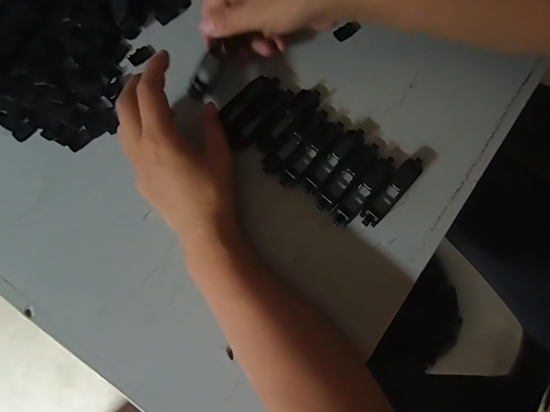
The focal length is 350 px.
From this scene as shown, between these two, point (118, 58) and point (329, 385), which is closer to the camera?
point (329, 385)

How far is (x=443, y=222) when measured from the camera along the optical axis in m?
0.289

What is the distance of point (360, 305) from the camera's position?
28.0 centimetres

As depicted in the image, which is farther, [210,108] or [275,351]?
[210,108]

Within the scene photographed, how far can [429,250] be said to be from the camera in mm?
285

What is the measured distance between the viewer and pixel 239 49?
316 mm

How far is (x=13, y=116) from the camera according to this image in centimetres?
33.5

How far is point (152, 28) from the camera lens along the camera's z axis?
0.345 metres

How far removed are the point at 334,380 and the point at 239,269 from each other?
9.7 centimetres

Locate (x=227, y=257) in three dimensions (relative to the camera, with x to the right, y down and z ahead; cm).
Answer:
(-3.2, 3.6, 24.5)

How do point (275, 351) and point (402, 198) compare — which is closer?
point (275, 351)

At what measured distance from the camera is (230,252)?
24.7 centimetres

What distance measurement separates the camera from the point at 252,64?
0.321 metres

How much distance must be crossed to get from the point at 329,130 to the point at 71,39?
9.89 inches

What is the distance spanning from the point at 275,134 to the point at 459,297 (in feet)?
1.780

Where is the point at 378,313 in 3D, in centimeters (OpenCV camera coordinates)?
(8.4, 8.7, 27.6)

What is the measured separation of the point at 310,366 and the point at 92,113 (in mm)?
282

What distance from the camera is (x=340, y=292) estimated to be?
28.4cm

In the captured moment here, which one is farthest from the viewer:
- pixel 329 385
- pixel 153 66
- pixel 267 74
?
pixel 267 74

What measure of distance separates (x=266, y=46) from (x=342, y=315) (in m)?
0.235

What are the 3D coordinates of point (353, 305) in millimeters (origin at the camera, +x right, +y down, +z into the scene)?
(64, 81, 280)

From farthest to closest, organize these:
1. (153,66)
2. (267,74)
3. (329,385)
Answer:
(267,74) → (153,66) → (329,385)

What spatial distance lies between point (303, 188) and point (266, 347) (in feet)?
0.415
